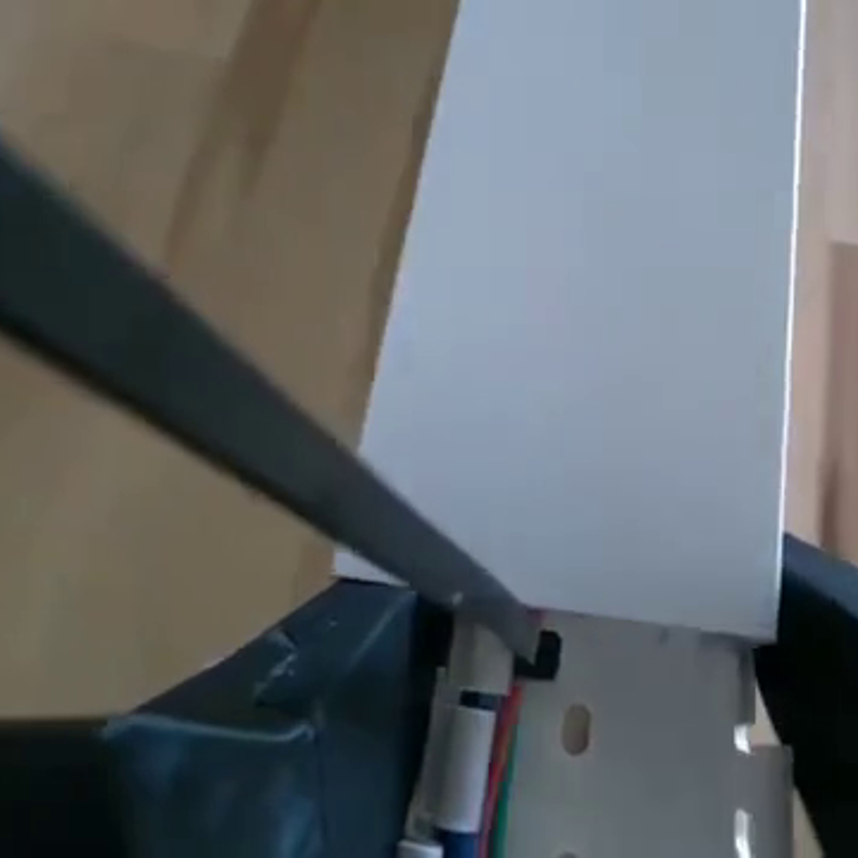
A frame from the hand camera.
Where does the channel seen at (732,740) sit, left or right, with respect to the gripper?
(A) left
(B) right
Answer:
(B)
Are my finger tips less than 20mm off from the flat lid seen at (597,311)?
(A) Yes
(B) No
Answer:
(B)
